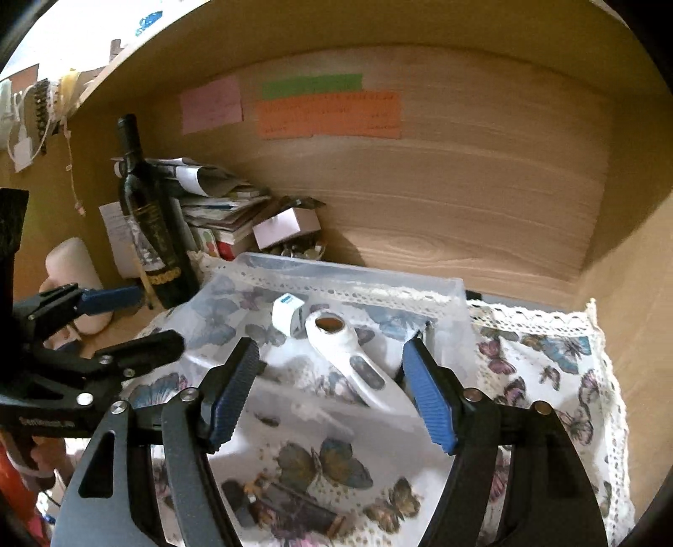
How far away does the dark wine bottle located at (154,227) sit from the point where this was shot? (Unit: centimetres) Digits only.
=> 27.6
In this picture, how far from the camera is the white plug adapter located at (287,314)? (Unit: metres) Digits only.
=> 0.271
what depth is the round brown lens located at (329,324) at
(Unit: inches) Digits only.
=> 9.9
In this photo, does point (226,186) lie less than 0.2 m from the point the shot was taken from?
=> no
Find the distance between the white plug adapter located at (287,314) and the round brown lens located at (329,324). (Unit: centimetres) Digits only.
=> 4.9
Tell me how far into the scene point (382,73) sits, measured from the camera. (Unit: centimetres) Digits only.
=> 24.3
